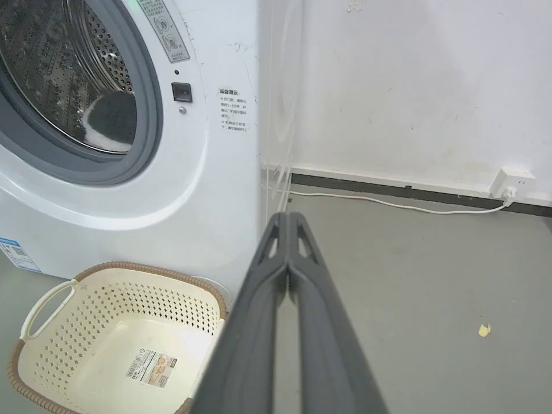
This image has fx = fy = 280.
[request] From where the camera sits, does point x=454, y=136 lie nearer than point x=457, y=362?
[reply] No.
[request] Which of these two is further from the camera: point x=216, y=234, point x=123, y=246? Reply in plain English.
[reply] point x=123, y=246
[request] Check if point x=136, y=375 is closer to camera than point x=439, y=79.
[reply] Yes.
